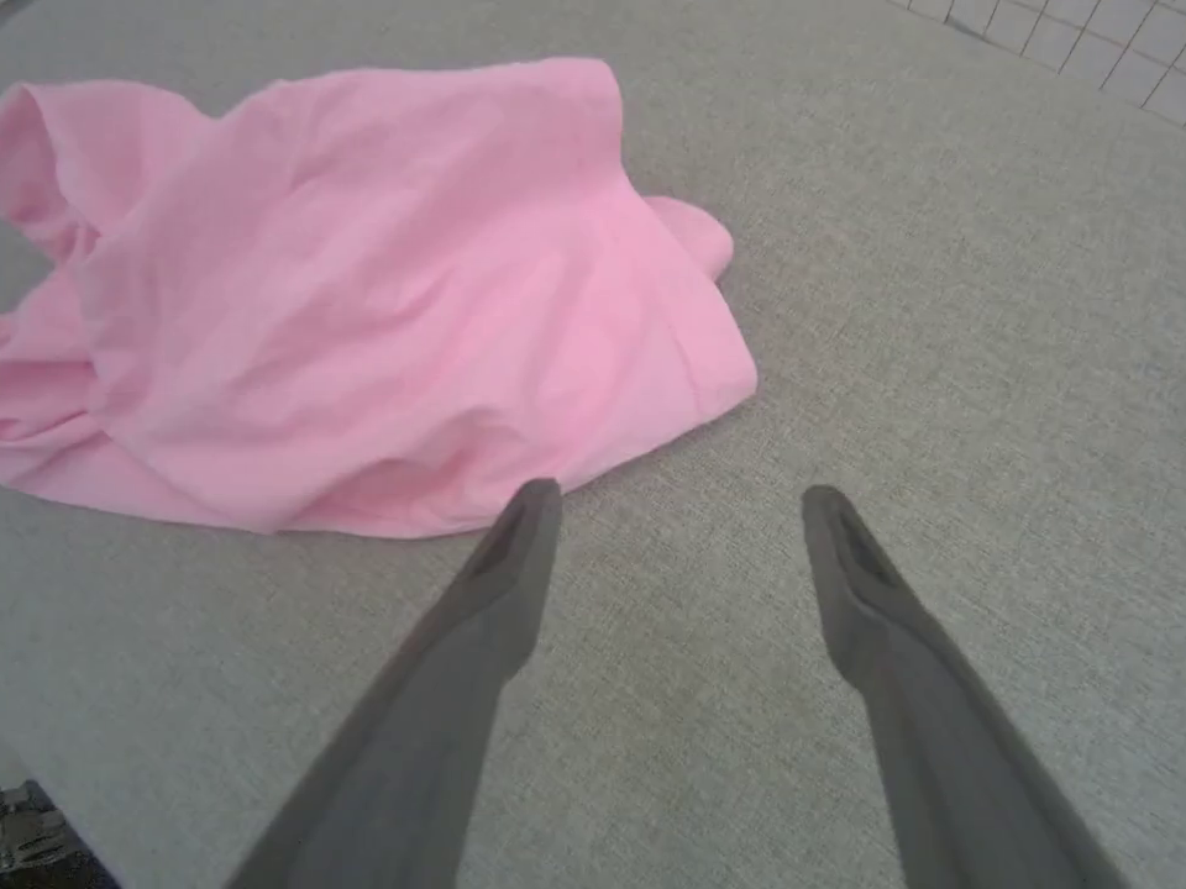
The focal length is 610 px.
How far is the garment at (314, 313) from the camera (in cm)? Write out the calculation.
Actual size ≈ 12.7 cm
Edges: (304, 80), (325, 529)
Size in the image = √((325 − 304)² + (529 − 80)²) = 449 px
Depth = focal length × actual size / size in the image = 610 × 12.7 / 449 = 17.3 cm
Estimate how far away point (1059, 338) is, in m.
0.215
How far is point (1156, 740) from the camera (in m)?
0.164
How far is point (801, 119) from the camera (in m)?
0.261
